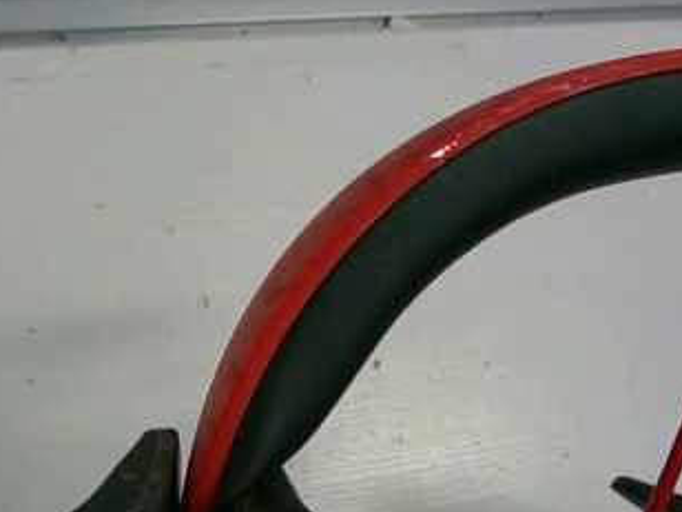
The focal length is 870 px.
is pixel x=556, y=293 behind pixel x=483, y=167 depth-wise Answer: Yes
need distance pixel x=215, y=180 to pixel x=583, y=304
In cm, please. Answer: I'd say 24.2 cm.
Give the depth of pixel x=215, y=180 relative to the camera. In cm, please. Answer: Depth: 50.9 cm.
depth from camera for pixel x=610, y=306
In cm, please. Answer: I'd say 56.6 cm.
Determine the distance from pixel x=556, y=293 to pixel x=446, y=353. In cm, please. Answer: About 8.4 cm, straight-line.
